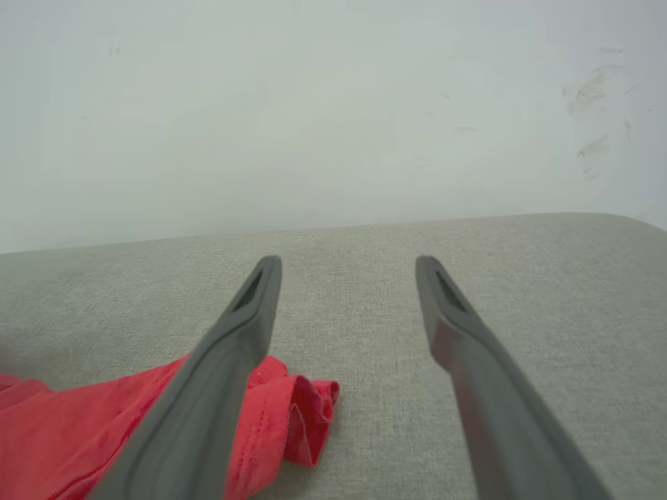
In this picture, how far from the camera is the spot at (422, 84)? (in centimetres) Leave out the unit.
50.8
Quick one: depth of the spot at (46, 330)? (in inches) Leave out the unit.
12.2
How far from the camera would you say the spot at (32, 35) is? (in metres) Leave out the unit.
0.530
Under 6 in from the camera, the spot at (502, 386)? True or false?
true
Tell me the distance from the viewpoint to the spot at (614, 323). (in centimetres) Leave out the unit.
23.8
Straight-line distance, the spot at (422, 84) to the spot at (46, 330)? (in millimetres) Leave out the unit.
552
